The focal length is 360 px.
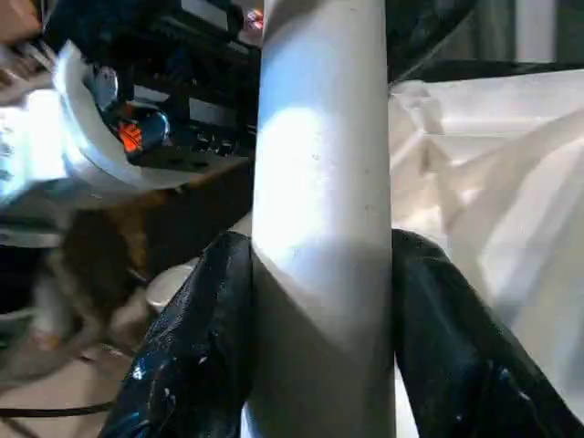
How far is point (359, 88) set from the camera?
94 mm

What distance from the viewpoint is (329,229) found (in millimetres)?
87

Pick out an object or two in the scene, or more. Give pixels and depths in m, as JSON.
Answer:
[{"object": "leg", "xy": [318, 182], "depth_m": 0.089}]

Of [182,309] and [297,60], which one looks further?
[297,60]

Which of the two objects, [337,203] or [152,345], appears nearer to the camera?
[152,345]

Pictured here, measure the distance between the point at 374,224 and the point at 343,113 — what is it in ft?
0.097

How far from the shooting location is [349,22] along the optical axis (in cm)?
9.6

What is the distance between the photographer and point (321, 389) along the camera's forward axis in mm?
81

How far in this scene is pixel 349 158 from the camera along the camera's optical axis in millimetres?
91

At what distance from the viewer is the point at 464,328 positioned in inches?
2.57

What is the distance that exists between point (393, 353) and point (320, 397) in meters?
0.023

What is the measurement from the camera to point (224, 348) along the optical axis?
0.214 ft

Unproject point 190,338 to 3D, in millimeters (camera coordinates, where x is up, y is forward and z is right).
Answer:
(-20, 62, -17)

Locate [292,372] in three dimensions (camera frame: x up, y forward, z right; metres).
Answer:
(-0.035, 0.083, 0.000)

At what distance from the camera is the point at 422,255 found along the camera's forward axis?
0.290 ft

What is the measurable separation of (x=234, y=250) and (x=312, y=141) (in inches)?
1.33

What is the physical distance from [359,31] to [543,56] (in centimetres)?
74.4
